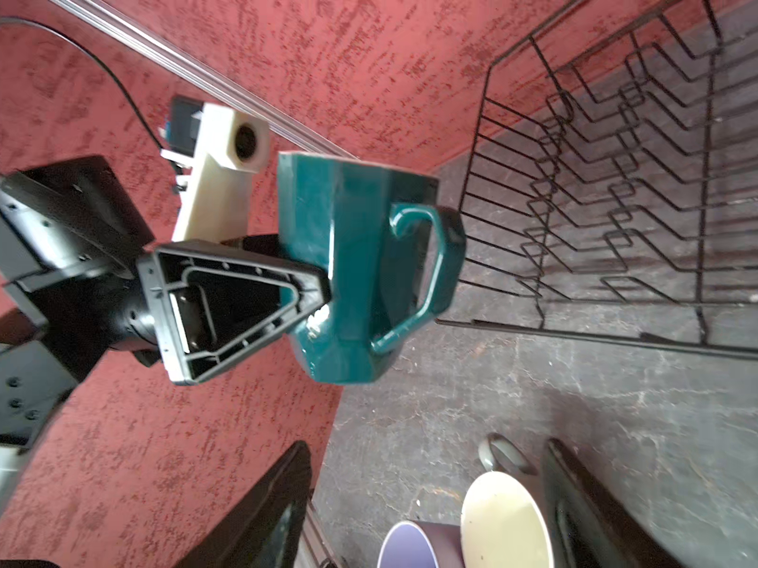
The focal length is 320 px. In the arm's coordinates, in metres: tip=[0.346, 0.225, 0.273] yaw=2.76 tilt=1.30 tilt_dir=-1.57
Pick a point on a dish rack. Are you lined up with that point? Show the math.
Dish rack: pixel (668, 206)
Spot straight below the gripper: (717, 495)
Error right in the picture ≈ 0.065 m, after correcting for the viewing angle (in raw pixels, the point is left of the landing spot)
Error up in the picture ≈ 0.211 m
Picture right, in the arm's axes = (cos(yaw), sin(yaw)) = (cos(2.76), sin(2.76)) = (-0.928, 0.372)
Picture up, in the arm's axes = (-sin(yaw), cos(yaw)) = (-0.372, -0.928)
Move = error right × picture right + error up × picture up = 0.065 × (-0.928, 0.372) + 0.211 × (-0.372, -0.928) = (-0.139, -0.172) m
Target = tip + move = (0.346, 0.225) + (-0.139, -0.172) = (0.207, 0.053) m
Distance to move = √((-0.139)² + (-0.172)²) = 0.221 m
Lined up (within 0.02 m)? 0.221 ≥ 0.02, so no
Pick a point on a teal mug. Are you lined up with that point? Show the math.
Teal mug: pixel (358, 211)
Spot straight below the gripper: (717, 495)
Error right in the picture ≈ -0.009 m
Error up in the picture ≈ 0.092 m
Picture right, in the arm's axes = (cos(yaw), sin(yaw)) = (cos(2.76), sin(2.76)) = (-0.928, 0.372)
Picture up, in the arm's axes = (-sin(yaw), cos(yaw)) = (-0.372, -0.928)
Move = error right × picture right + error up × picture up = -0.009 × (-0.928, 0.372) + 0.092 × (-0.372, -0.928) = (-0.026, -0.089) m
Target = tip + move = (0.346, 0.225) + (-0.026, -0.089) = (0.320, 0.136) m
Distance to move = √((-0.026)² + (-0.089)²) = 0.093 m
Lined up (within 0.02 m)? 0.093 ≥ 0.02, so no
